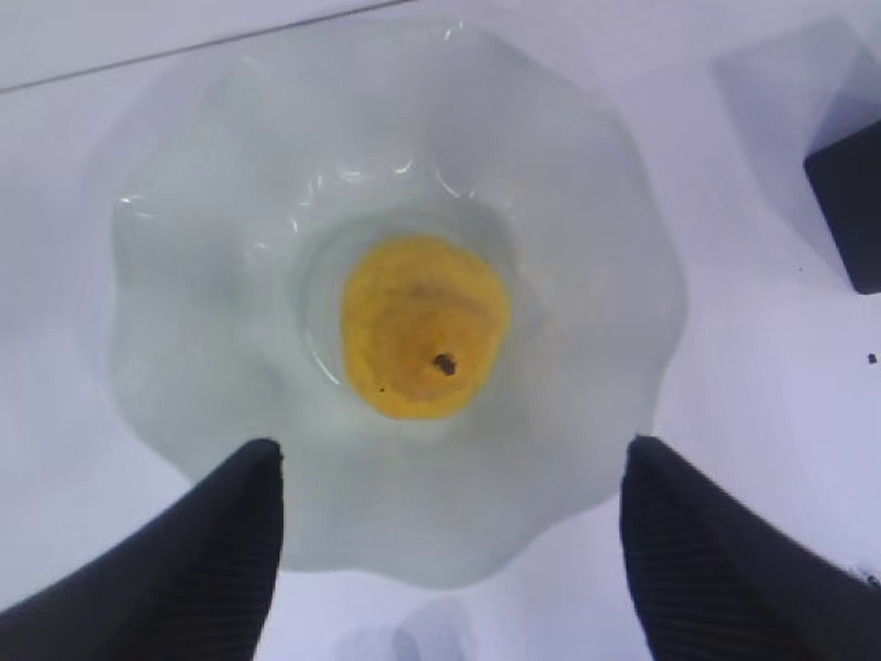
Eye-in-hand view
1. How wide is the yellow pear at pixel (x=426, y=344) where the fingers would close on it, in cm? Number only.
7.3
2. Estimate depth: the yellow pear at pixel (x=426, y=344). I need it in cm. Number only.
29.4
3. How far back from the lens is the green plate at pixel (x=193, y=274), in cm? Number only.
28.4
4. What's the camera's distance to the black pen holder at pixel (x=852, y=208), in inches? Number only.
12.0
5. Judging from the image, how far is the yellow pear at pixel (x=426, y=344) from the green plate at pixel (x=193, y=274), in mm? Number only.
102
